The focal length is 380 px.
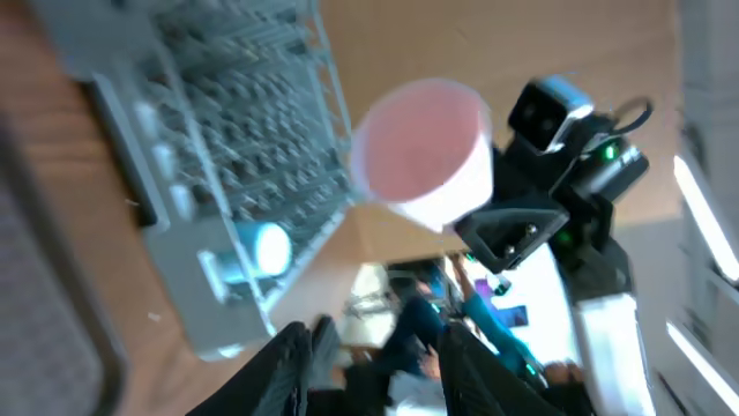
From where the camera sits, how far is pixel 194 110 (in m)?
0.47

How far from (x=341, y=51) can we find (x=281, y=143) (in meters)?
0.36

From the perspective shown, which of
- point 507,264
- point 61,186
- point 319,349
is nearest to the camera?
point 507,264

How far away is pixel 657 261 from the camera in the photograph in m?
3.60

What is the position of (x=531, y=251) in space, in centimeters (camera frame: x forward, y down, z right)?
(26.4, 3.0, 11.2)

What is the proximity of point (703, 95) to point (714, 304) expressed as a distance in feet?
5.92

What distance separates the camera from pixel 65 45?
12.72 inches

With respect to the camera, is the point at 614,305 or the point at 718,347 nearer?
the point at 614,305

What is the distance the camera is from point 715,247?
119.64 inches

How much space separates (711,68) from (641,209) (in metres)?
2.85

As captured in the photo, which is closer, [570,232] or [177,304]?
[570,232]

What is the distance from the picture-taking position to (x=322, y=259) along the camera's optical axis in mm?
783

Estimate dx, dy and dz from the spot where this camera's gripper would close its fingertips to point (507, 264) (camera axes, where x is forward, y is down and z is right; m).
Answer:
(0.169, 0.005, 0.096)

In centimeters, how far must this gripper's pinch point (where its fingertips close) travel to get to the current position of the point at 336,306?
73.8

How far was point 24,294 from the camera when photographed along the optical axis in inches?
10.74

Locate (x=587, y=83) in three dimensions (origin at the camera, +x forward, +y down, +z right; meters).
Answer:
(0.805, -0.271, 0.465)

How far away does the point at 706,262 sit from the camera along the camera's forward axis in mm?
3255

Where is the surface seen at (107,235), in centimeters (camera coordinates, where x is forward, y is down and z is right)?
(34.4, 2.4, -24.5)

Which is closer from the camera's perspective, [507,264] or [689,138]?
[507,264]

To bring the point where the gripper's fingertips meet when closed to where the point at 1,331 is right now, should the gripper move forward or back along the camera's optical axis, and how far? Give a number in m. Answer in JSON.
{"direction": "forward", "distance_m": 0.161}

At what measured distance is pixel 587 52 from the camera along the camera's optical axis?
0.78 meters

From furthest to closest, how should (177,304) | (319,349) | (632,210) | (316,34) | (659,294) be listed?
(659,294) > (632,210) > (316,34) > (319,349) > (177,304)

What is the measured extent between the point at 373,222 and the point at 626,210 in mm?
614

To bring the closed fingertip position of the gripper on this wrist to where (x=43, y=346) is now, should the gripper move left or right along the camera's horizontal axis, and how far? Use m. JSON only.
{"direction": "left", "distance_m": 0.245}

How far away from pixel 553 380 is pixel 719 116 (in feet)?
11.14

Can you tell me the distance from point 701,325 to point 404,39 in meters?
4.21

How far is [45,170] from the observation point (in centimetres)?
30.2
